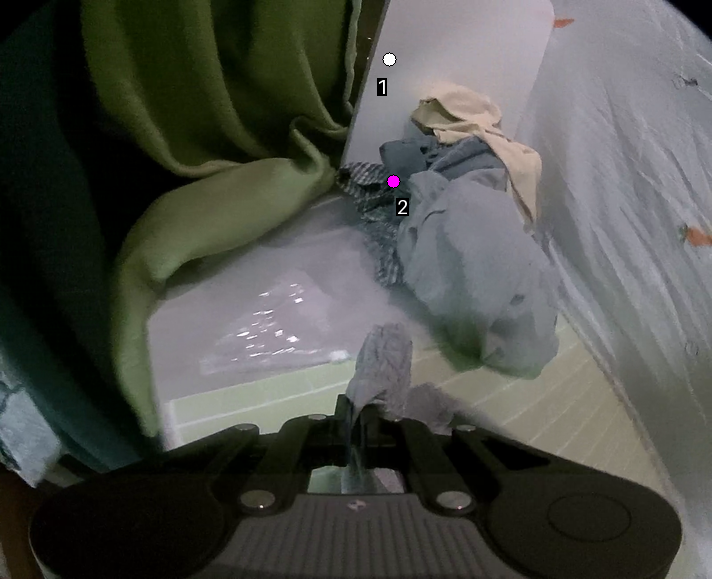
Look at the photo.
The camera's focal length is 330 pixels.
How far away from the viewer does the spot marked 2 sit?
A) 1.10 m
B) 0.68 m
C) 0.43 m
C
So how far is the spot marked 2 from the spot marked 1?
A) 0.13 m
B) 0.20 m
B
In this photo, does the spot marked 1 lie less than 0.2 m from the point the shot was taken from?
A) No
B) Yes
A
